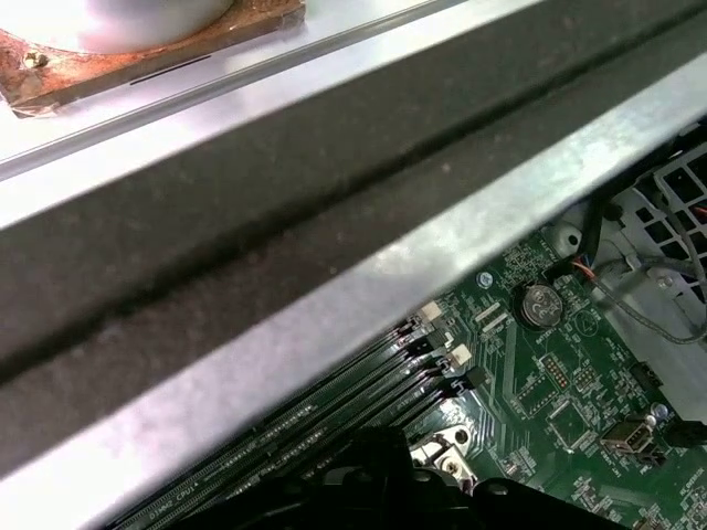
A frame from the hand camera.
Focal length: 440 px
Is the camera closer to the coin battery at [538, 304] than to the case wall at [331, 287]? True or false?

false

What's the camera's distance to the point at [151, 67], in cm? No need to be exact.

22 cm

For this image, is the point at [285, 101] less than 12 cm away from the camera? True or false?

false

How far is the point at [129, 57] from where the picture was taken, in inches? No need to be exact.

8 in

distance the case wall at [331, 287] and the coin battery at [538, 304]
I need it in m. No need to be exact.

0.19 m

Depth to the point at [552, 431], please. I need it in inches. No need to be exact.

7 in

